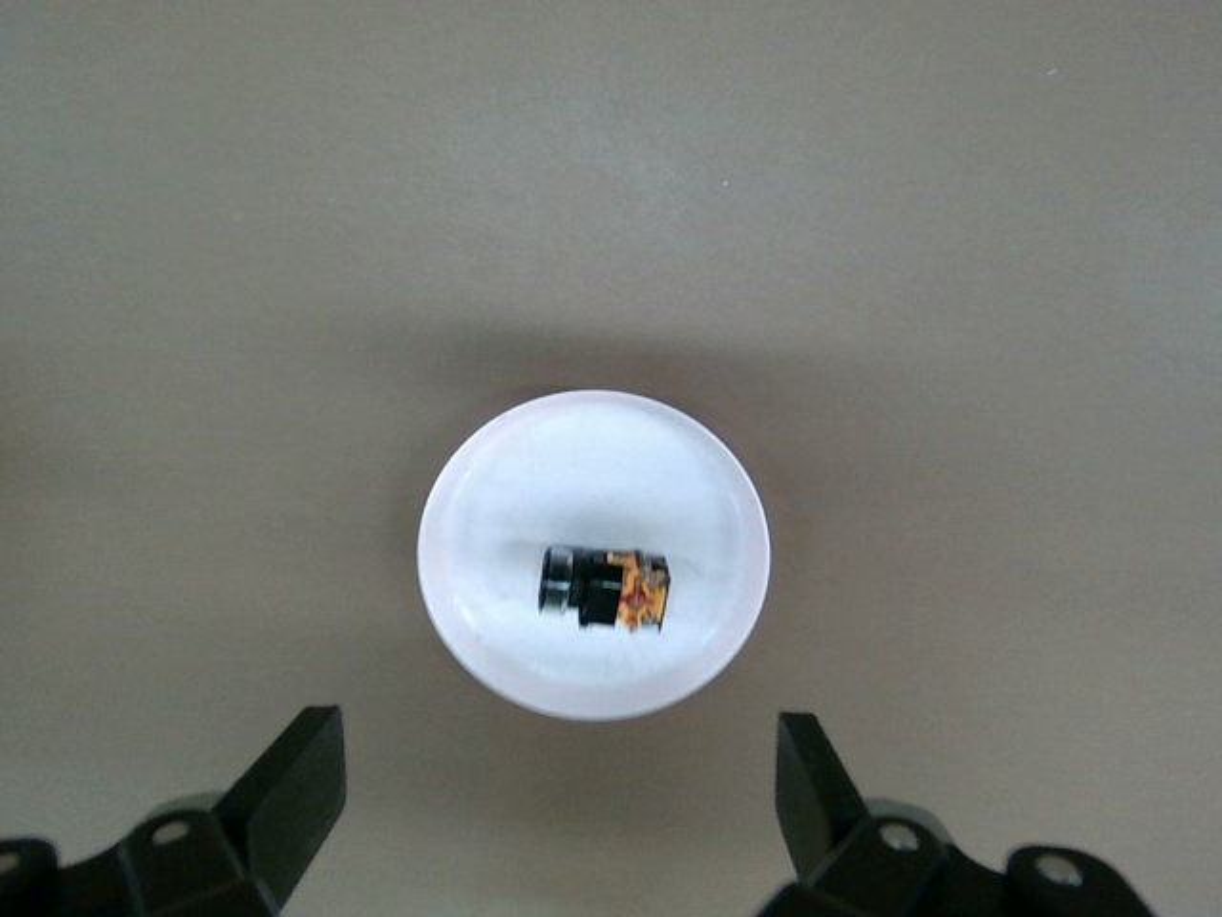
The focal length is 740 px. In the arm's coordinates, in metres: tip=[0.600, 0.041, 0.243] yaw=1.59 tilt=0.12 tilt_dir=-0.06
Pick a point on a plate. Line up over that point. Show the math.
Plate: at (594, 469)
Spot straight below the gripper: (594, 471)
Gap right in the picture: about 0.000 m
Gap up in the picture: about 0.001 m
Picture right, in the arm's axes = (cos(yaw), sin(yaw)) = (cos(1.59), sin(1.59)) = (-0.019, 1.000)
Picture up, in the arm's axes = (-sin(yaw), cos(yaw)) = (-1.000, -0.019)
Move = gap right * picture right + gap up * picture up = 0.000 * (-0.019, 1.000) + 0.001 * (-1.000, -0.019) = (-0.001, 0.000) m
Goal = tip + move = (0.600, 0.041) + (-0.001, 0.000) = (0.599, 0.041) m
Distance to move = sqrt((-0.001)^2 + 0.000^2) = 0.001 m
Lined up before the move (within 0.02 m)? 0.001 < 0.02, so yes
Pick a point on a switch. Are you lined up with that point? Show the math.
Switch: at (608, 591)
Spot straight below the gripper: (594, 471)
Gap right in the picture: about 0.007 m
Gap up in the picture: about -0.057 m
Picture right, in the arm's axes = (cos(yaw), sin(yaw)) = (cos(1.59), sin(1.59)) = (-0.019, 1.000)
Picture up, in the arm's axes = (-sin(yaw), cos(yaw)) = (-1.000, -0.019)
Move = gap right * picture right + gap up * picture up = 0.007 * (-0.019, 1.000) + (-0.057) * (-1.000, -0.019) = (0.057, 0.008) m
Goal = tip + move = (0.600, 0.041) + (0.057, 0.008) = (0.657, 0.049) m
Distance to move = sqrt(0.057^2 + 0.008^2) = 0.058 m
Lined up (within 0.02 m)? 0.058 >= 0.02, so no
